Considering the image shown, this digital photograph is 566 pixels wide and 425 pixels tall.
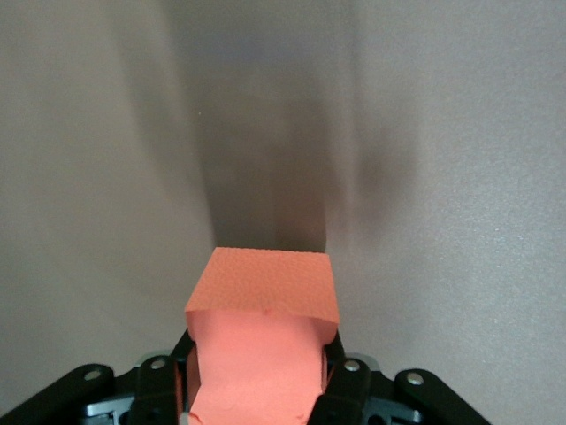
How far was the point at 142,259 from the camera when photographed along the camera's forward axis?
0.232 meters

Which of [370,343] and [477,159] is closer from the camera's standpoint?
[477,159]

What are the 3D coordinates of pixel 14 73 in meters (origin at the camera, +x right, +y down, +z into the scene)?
(-0.166, -0.087, 0.209)

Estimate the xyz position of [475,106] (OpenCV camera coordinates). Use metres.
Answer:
(0.078, -0.045, 0.140)

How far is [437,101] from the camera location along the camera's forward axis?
14.4 cm

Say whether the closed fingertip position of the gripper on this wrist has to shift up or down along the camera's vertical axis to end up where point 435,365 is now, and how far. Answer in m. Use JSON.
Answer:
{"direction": "down", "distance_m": 0.021}

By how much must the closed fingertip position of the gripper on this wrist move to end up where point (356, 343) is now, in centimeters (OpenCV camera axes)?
(5.2, 1.3, 3.8)

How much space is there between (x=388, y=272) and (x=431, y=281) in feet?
0.069

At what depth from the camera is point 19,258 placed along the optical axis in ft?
0.889

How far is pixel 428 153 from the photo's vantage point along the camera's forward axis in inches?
5.99

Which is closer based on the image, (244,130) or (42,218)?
(244,130)

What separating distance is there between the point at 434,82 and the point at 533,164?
5.3cm

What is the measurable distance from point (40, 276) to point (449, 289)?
0.974 feet

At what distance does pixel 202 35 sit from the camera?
0.164 metres

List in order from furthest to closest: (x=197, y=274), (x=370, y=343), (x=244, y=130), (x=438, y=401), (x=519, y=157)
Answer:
(x=197, y=274) > (x=370, y=343) > (x=244, y=130) > (x=519, y=157) > (x=438, y=401)

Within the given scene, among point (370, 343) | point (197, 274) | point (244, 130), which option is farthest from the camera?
point (197, 274)

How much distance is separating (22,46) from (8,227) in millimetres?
137

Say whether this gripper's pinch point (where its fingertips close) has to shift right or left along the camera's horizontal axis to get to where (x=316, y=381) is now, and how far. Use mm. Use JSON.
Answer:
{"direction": "right", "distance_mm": 22}

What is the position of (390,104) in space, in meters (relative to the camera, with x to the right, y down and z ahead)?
(0.046, -0.049, 0.150)

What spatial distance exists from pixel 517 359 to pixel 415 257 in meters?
0.076

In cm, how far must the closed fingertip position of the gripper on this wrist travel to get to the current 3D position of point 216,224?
7.5

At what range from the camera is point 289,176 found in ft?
0.580

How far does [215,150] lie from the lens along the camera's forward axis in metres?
0.185

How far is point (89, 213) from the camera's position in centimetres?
23.1

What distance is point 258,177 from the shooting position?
0.598 ft

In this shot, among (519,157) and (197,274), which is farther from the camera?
(197,274)

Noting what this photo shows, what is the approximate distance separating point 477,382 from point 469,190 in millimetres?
110
